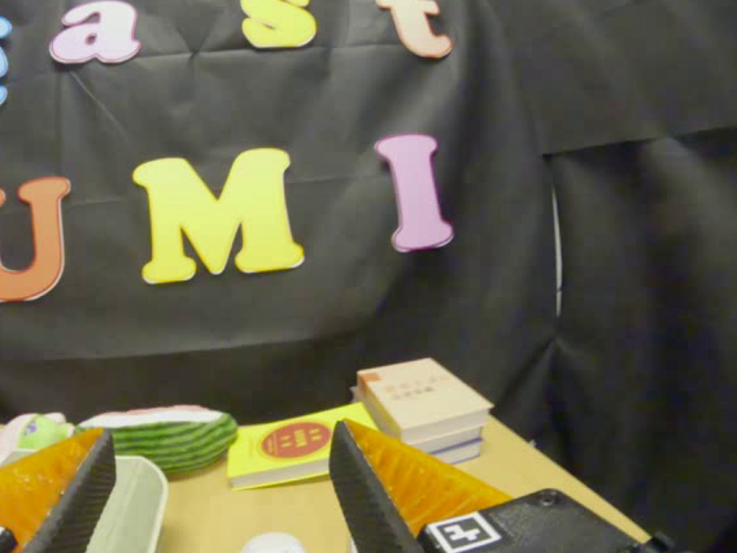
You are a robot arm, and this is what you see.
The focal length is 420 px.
Prompt: What's the range from the camera to the yellow book near x=295, y=444 in centimeters? A rough figure will do.
Response: 69

Prompt: I want to know how far the spot at x=168, y=290 is from the watermelon slice toy near x=171, y=435. Give it in centimeters. A rough figure will do.
Response: 38

Prompt: Tell me how far it is between the spot at x=552, y=140 and the yellow book near x=295, y=444. Give it in centimeters. A rough figure will do.
Response: 112

Prompt: What's the depth of the spot at x=527, y=170 in this frame in centimeters? A rough figure will do.
Response: 115

Prompt: Need the farther of the spot at x=552, y=140 and the spot at x=371, y=413 from the camera.
Response: spot at x=552, y=140

